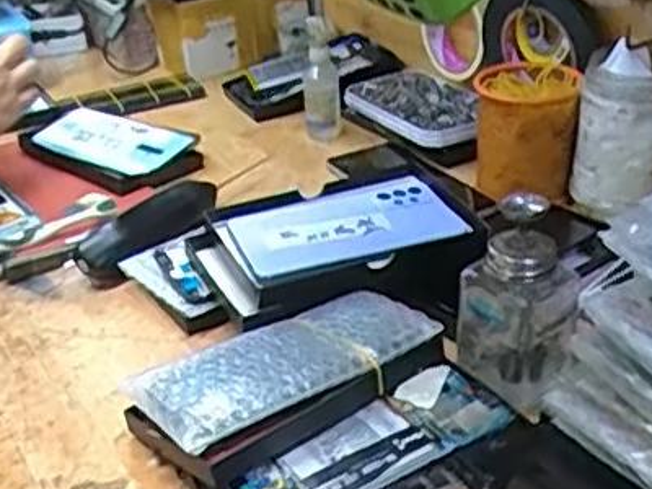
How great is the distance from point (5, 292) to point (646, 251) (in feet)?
1.460

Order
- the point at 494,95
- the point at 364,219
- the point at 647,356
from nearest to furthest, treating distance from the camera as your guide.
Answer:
the point at 647,356
the point at 364,219
the point at 494,95

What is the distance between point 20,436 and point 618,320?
33.9cm

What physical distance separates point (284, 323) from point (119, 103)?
443 mm

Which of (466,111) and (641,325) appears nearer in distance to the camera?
(641,325)

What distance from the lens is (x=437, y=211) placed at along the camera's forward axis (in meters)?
0.649

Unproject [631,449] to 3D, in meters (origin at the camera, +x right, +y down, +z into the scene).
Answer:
(0.149, 0.099, 0.450)

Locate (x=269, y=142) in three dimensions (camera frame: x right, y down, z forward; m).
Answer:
(-0.053, -0.097, 0.869)

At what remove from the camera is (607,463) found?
463 millimetres

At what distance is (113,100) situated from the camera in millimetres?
920

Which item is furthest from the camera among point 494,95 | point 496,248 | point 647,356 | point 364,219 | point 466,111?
point 466,111

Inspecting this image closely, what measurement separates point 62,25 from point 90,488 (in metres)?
0.652

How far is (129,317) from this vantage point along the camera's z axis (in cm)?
63.1

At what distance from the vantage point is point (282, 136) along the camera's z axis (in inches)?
34.46

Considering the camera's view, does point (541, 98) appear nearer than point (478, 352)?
No

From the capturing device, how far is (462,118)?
81.1 cm

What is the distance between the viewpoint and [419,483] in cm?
46.0

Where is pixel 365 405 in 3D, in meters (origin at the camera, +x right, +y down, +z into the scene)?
(0.022, 0.089, 0.512)

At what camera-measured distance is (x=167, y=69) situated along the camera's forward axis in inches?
39.78

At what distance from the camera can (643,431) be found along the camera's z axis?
1.480 ft

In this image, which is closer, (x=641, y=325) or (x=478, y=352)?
(x=641, y=325)

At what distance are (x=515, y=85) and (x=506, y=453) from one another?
295mm

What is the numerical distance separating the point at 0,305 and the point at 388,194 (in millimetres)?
285
